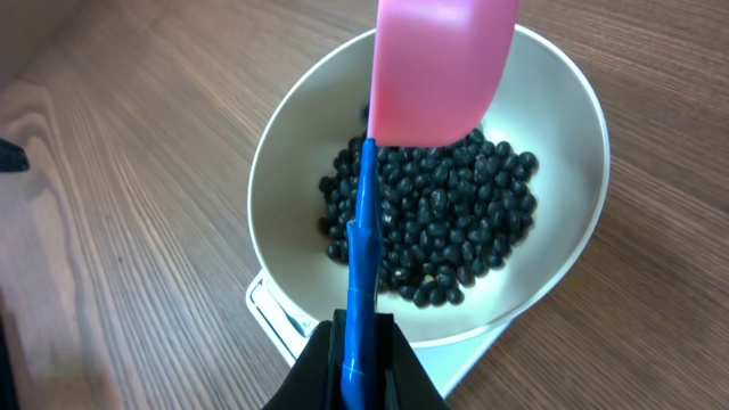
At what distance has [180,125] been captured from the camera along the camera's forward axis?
1.357ft

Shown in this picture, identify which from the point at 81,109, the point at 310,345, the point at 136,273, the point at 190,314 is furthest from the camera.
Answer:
the point at 81,109

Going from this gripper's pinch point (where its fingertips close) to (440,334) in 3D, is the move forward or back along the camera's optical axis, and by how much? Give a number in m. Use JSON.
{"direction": "forward", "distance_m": 0.057}

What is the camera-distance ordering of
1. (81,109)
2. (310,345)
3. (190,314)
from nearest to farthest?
1. (310,345)
2. (190,314)
3. (81,109)

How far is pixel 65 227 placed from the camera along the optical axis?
0.436 meters

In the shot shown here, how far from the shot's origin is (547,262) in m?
0.157

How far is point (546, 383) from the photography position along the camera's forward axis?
0.204 meters

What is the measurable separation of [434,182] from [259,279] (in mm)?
157

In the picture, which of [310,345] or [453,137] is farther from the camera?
[453,137]

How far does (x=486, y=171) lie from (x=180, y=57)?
427 millimetres

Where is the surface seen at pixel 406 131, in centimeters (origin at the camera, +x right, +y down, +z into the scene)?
(1.5, -2.3, 11.9)

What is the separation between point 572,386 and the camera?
0.199 m

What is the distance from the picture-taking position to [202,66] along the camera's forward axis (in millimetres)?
437

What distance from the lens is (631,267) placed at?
207mm

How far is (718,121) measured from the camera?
21.5cm

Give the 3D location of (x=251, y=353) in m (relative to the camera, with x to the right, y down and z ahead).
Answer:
(-0.084, 0.115, 0.282)

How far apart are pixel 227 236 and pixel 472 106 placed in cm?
27.4

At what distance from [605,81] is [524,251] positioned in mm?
148

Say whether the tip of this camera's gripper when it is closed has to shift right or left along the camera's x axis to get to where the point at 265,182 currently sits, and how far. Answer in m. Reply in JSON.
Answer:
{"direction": "left", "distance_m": 0.053}

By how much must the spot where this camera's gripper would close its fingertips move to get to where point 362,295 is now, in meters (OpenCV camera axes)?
(0.001, -0.015, -0.014)

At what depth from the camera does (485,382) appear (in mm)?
216

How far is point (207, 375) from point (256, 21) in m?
0.374

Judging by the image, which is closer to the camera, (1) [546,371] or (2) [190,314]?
(1) [546,371]

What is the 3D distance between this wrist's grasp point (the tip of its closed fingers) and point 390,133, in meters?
0.063

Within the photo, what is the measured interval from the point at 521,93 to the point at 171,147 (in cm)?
36.4

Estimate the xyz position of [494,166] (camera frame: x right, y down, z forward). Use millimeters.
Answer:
(76, -21, 210)
